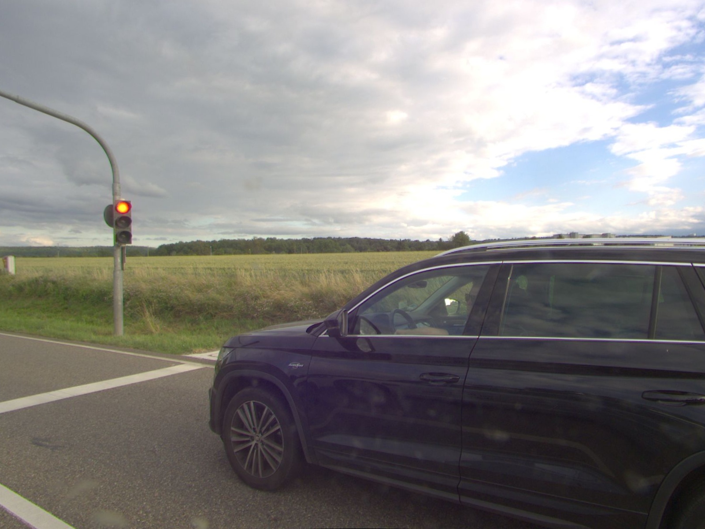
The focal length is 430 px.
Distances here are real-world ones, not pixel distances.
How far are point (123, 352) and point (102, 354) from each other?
35cm

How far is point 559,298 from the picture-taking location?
2.22 meters

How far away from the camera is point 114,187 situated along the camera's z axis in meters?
11.6

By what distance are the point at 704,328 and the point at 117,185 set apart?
12634mm

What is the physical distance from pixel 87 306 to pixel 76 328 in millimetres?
6303

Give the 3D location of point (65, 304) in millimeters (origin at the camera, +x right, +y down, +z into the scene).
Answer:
(-12570, 1708, 19100)

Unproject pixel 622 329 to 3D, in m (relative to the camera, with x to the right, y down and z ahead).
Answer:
(1.30, 0.30, 2.06)

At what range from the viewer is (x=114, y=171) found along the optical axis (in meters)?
11.6

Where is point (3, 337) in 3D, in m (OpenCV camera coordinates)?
(-8.67, 1.75, 10.82)

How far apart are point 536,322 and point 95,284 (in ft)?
69.2

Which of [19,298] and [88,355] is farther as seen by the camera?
[19,298]

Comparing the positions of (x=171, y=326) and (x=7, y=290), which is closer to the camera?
(x=171, y=326)

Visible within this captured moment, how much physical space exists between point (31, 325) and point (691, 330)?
1586 centimetres

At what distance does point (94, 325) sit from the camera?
12790 mm

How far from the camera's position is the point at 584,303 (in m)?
2.05

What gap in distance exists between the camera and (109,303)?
57.8ft

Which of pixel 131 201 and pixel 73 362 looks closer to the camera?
pixel 73 362

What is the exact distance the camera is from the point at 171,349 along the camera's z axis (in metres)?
8.75

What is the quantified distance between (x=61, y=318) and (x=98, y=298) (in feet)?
6.83

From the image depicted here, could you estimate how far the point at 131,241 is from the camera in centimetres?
1161

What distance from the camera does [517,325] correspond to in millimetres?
2329

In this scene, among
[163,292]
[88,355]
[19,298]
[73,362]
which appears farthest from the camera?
[19,298]

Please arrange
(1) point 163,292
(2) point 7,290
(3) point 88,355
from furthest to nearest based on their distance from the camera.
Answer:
(2) point 7,290 > (1) point 163,292 > (3) point 88,355
